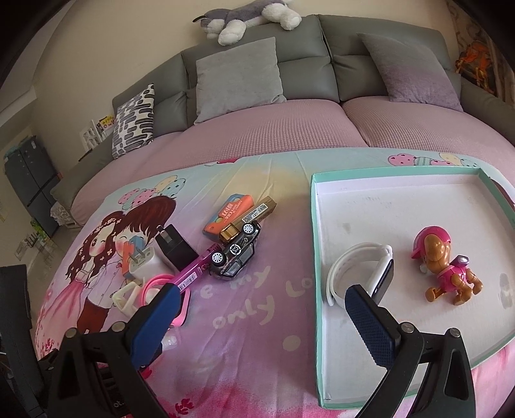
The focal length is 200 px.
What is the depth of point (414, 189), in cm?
19.9
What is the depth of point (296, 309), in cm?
15.8
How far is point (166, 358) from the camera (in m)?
0.146
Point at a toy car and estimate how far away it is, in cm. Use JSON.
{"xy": [228, 261], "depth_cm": 18.2}
